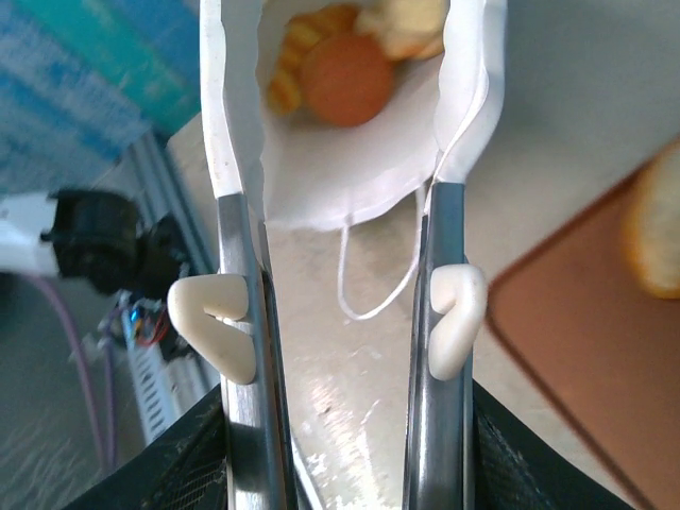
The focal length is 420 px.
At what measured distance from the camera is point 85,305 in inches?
21.83

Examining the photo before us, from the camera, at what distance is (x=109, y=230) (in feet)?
1.267

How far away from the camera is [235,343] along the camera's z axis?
78 millimetres

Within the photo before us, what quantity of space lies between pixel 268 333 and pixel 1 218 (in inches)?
15.49

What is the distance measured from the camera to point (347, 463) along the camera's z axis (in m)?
0.324

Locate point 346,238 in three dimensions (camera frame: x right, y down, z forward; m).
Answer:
(0.007, -0.014, 0.413)

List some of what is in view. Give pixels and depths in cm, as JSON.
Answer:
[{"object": "ridged roll", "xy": [289, 58], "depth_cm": 43.7}, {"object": "round brown bun", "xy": [346, 75], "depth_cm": 43.1}]

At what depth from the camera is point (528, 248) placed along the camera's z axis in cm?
33.1

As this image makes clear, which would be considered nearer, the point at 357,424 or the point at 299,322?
the point at 357,424

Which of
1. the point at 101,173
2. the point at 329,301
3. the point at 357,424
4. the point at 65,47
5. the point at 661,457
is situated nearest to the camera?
the point at 661,457

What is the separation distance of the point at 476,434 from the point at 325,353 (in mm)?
301

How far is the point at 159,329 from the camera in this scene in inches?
18.37

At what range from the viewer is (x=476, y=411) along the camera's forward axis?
0.079m

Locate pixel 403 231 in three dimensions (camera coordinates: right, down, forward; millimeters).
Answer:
(59, -20, 390)

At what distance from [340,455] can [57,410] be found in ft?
1.231

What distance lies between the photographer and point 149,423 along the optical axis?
426 millimetres

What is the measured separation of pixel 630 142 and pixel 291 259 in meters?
0.317
